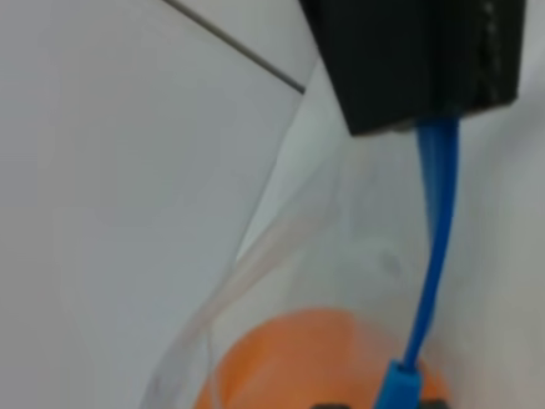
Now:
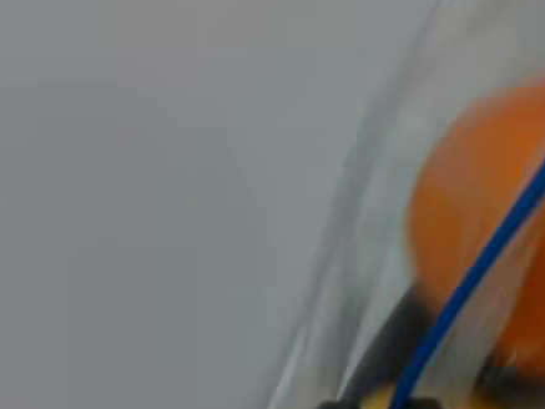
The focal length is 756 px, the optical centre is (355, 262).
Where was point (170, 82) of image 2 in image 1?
[0, 289]
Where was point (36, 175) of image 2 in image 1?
out of view
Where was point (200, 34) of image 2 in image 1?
[32, 243]
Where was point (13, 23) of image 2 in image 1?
out of view
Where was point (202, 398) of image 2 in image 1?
out of view
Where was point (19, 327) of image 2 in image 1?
out of view
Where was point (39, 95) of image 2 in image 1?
out of view
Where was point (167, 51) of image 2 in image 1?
out of view
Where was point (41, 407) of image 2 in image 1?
out of view
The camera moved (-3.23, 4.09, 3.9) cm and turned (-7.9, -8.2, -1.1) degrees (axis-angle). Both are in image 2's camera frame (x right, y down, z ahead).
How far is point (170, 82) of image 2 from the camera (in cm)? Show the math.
Match in image 1: (0, 289)
Lens distortion: small
With the camera's turn undone = (0, 289) rotated by (7.9, 8.2, 1.1) degrees = (124, 180)
Disparity in y = 180 - 82 = 98 px
Pixels from centre = 180 - 262 = -82 px
Depth = (focal length * move down - pixels from centre * move ahead) / disparity = (756 * 4.09 - (-82) * 3.9) / 98 = (3092.04 - (-319.8)) / 98 = 3411.84 / 98 = 34.8 cm
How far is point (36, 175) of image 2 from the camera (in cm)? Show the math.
Match in image 1: out of view, so can't triangulate
Depth ~ 34.9 cm
